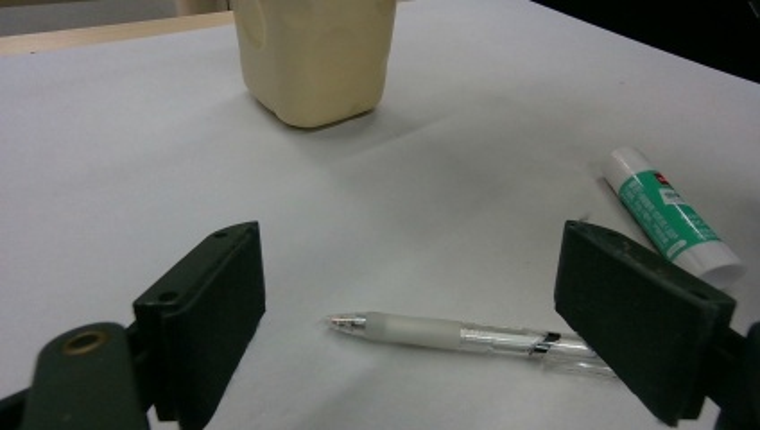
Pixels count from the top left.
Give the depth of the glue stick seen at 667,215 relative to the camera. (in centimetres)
21.0 centimetres, roughly.
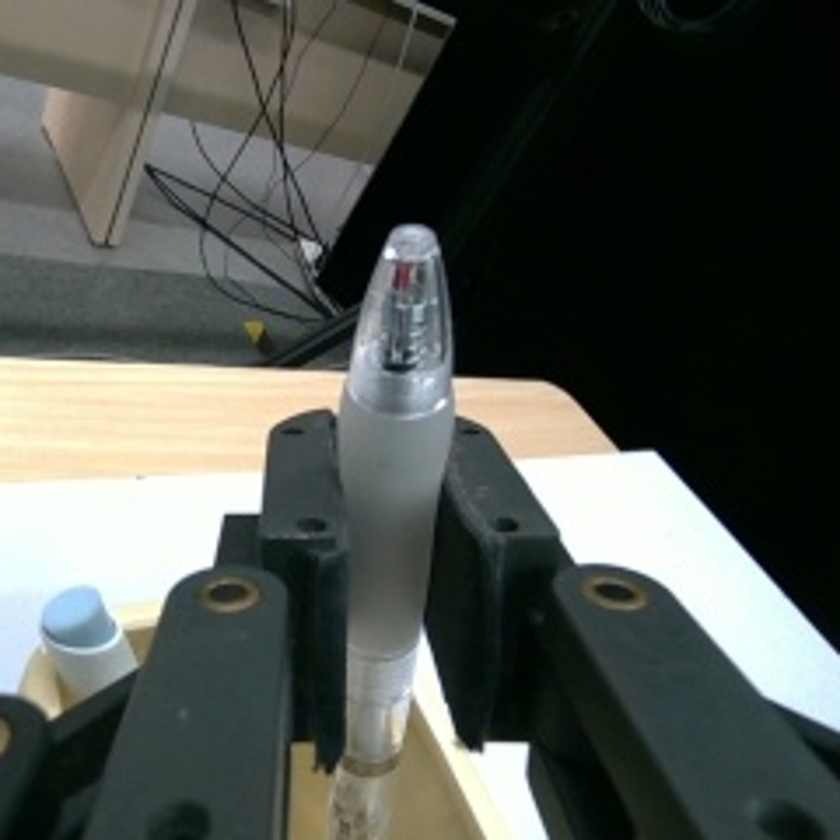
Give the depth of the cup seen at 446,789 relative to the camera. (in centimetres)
15.5 centimetres, roughly.
